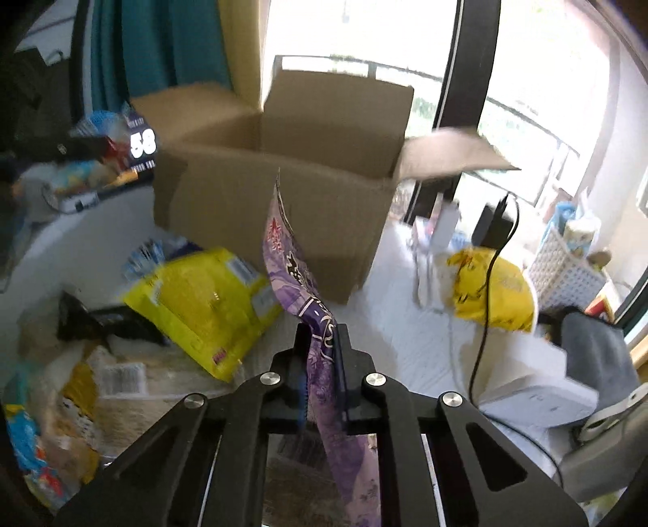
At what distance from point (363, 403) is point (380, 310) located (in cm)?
19.2

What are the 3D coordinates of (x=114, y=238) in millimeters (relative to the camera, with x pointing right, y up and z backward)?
(-307, 40, -278)

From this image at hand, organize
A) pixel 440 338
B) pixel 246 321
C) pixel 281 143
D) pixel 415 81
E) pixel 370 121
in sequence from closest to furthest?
pixel 246 321 → pixel 440 338 → pixel 370 121 → pixel 281 143 → pixel 415 81

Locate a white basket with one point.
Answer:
(567, 272)

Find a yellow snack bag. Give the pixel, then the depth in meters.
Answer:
(203, 304), 0.159 meters

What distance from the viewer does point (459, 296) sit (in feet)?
0.69

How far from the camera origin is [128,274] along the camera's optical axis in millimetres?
214

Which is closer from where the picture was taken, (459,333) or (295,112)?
(459,333)

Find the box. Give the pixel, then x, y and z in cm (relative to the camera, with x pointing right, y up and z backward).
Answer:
(216, 199), at (-9.8, 6.2, -21.6)

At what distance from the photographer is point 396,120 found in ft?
1.13

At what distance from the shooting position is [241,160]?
198 mm

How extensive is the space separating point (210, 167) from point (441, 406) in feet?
0.81

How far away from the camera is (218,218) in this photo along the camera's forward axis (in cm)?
22.1

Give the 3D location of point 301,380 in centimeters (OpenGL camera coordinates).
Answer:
(-0.6, -3.7, -7.5)

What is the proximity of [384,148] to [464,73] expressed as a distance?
19.6cm

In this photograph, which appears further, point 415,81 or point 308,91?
point 415,81

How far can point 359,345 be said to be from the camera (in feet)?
0.72

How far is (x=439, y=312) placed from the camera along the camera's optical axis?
0.26m

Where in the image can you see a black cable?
[487, 301]

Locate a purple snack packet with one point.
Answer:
[288, 260]

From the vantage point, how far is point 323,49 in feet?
4.30

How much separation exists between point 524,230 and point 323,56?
2023 millimetres
